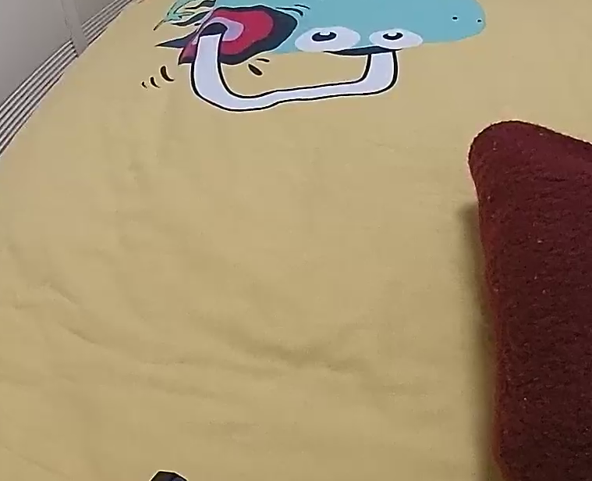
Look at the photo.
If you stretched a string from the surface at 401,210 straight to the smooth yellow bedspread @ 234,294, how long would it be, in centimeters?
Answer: ~13.8 cm
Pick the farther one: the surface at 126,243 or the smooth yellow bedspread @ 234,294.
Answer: the surface at 126,243
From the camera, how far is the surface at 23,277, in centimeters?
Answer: ~40.8 cm
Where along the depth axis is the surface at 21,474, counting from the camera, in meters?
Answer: ~0.268 m
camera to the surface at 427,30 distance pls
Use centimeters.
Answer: ~59.3 cm
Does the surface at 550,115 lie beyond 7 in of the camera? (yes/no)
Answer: yes
